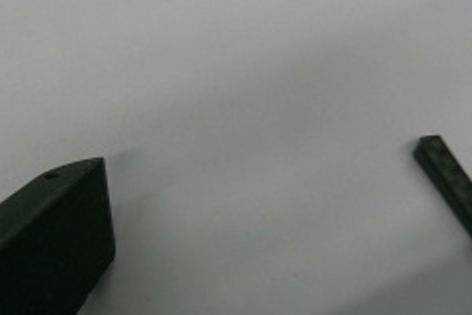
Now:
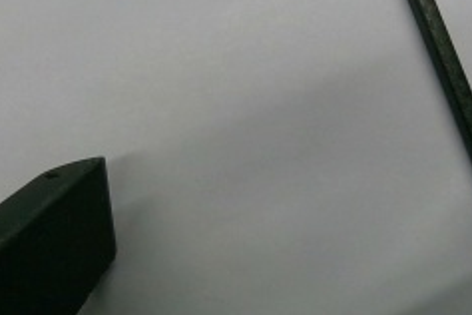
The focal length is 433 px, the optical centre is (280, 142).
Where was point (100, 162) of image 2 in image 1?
on the gripper
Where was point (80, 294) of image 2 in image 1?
on the gripper
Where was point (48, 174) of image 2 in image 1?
on the gripper
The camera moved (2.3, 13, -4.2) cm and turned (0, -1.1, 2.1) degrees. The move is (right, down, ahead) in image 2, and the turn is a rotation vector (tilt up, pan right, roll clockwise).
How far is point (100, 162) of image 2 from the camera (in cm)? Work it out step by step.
Same point in image 1: it moves with the camera, so can't triangulate
Depth ≈ 8.4 cm
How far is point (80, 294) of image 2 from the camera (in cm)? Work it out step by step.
Same point in image 1: it moves with the camera, so can't triangulate
Depth ≈ 7.6 cm
